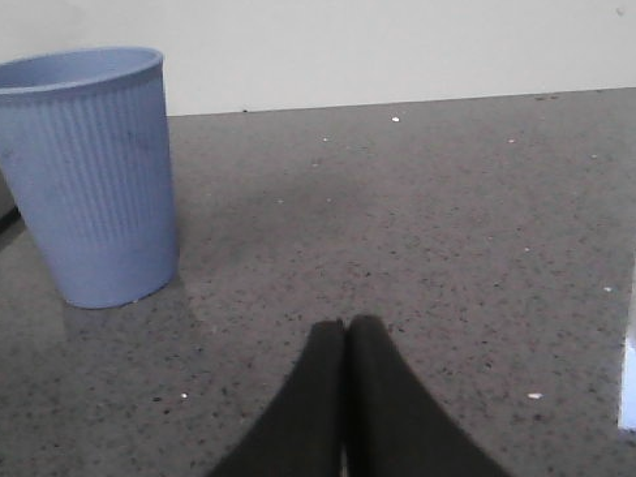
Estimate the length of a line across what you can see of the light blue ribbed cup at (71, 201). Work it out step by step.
Actual size: about 12.4 cm
Endpoints: (60, 52), (80, 307)
Size in the image = sqrt((80 - 60)^2 + (307 - 52)^2) = 256 px
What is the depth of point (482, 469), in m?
0.069
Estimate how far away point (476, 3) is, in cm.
54.5
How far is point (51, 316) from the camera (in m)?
0.296
